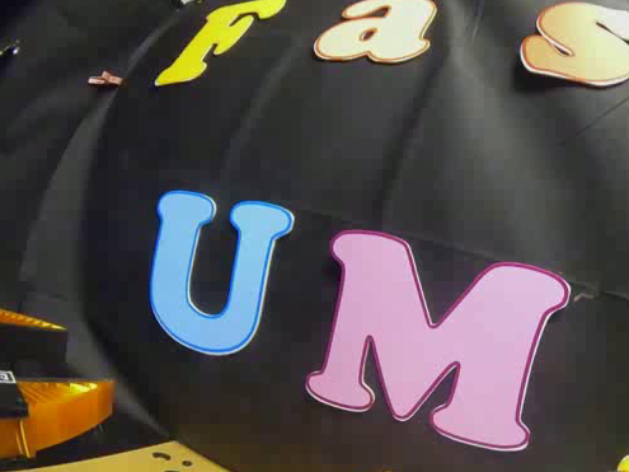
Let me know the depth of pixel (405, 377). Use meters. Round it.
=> 0.54 m
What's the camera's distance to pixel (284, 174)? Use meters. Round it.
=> 0.69 m
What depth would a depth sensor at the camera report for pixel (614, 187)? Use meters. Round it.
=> 0.45 m
